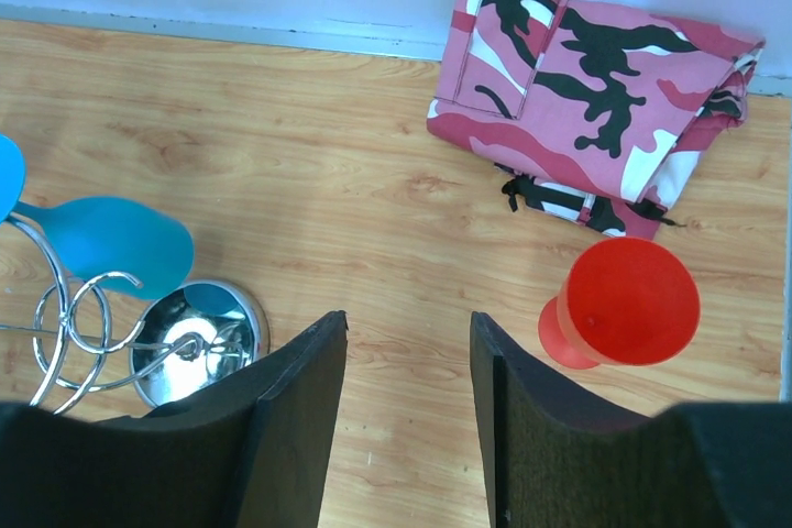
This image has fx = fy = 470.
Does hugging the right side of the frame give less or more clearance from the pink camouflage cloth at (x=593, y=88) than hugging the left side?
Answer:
Less
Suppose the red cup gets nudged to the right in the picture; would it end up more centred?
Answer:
No
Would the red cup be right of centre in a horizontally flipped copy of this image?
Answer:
No
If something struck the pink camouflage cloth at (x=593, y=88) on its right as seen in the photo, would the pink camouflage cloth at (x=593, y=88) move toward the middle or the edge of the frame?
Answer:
The middle
